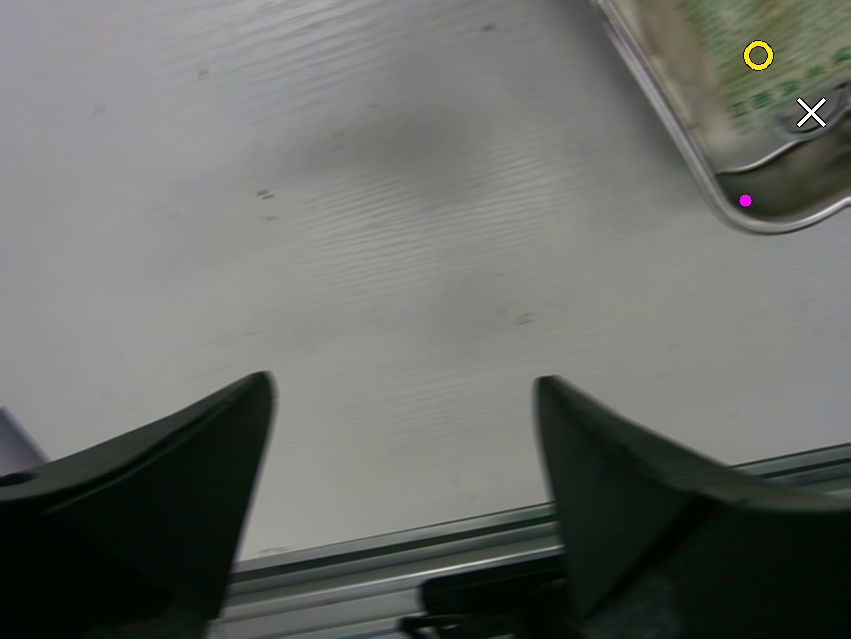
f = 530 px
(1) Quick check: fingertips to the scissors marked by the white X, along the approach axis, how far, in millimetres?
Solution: 121
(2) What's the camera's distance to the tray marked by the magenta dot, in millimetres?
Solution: 213
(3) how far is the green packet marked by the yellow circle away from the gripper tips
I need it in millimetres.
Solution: 181
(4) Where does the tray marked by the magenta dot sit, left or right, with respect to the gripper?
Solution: right
